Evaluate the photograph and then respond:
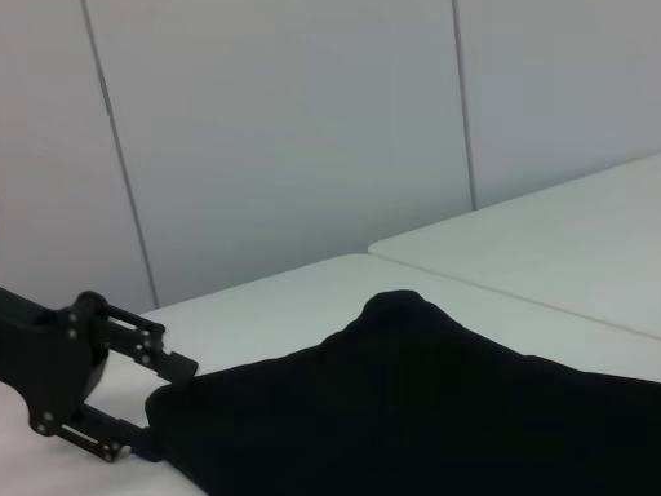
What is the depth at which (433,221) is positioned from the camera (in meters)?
0.948

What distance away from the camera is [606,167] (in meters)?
1.032

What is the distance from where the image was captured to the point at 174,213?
2.719ft

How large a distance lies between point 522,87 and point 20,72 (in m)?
0.563

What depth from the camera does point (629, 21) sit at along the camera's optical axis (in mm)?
996

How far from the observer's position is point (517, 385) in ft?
1.562

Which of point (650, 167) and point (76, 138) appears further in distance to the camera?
point (650, 167)

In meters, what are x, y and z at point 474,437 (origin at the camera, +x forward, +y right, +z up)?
(0.427, 0.079, -0.104)

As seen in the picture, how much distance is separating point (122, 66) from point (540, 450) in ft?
1.858

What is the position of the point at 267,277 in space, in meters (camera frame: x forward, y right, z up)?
(0.879, -0.070, -0.033)

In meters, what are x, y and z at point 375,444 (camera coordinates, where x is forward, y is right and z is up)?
(0.433, 0.025, -0.110)

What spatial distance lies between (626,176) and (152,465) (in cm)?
73.3

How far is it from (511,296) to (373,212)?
0.308m

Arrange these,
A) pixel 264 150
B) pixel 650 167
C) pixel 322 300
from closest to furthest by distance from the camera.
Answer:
pixel 322 300 → pixel 264 150 → pixel 650 167

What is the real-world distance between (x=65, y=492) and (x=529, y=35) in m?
0.744

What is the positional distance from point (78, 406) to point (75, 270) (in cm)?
36.8

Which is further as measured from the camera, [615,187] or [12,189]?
[615,187]

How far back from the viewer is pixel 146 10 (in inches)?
30.73

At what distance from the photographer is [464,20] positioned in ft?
2.974

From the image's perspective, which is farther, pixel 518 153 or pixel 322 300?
pixel 518 153

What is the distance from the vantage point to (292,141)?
0.860 m

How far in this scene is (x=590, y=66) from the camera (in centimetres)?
98.9

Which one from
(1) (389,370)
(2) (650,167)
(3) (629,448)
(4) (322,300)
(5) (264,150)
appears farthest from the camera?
(2) (650,167)
